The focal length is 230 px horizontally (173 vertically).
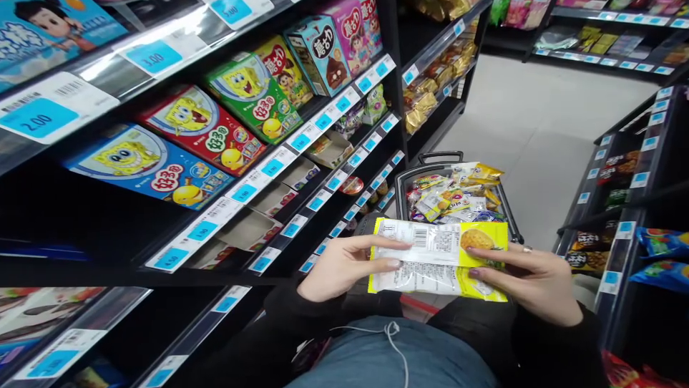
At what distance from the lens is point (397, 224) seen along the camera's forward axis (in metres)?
0.241

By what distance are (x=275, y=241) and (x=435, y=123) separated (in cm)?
134.4

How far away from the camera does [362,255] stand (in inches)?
10.05

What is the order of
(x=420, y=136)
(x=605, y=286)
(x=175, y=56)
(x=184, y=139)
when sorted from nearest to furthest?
(x=175, y=56) < (x=184, y=139) < (x=605, y=286) < (x=420, y=136)

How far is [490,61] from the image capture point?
1673 millimetres

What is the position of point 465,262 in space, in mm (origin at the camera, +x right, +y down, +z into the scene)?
(120, 91, 204)

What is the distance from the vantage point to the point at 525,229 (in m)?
0.989

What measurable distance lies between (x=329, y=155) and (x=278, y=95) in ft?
1.026

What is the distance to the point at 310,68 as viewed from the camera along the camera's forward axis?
48.3 cm

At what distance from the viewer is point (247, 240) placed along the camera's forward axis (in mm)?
629

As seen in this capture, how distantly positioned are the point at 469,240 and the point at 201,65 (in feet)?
1.468

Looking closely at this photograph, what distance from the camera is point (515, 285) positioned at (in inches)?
6.97

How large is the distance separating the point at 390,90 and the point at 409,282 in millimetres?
714

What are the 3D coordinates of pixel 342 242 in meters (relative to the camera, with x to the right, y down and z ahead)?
(-0.001, 0.067, 0.239)

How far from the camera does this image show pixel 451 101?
4.854 feet

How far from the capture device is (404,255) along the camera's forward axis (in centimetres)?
21.7

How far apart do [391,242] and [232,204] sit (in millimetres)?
335

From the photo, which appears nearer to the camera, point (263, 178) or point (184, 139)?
point (184, 139)

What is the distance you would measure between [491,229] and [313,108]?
1.517 feet

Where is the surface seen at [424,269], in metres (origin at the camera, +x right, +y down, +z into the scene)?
(0.077, 0.097, 0.206)

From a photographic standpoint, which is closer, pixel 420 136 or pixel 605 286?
pixel 605 286

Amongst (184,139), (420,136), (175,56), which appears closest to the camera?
(175,56)
